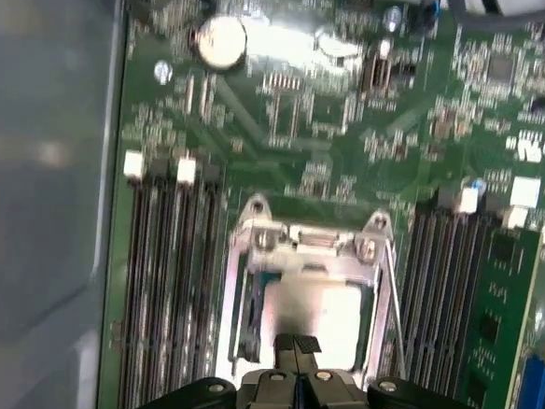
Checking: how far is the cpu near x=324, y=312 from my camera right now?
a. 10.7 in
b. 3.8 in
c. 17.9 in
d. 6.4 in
d
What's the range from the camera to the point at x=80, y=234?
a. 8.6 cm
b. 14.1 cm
b
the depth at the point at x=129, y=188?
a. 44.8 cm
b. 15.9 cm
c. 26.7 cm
b
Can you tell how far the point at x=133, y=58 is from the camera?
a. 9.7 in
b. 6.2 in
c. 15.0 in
b
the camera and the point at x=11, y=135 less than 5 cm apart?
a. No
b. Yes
a
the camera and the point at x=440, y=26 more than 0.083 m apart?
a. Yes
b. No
a
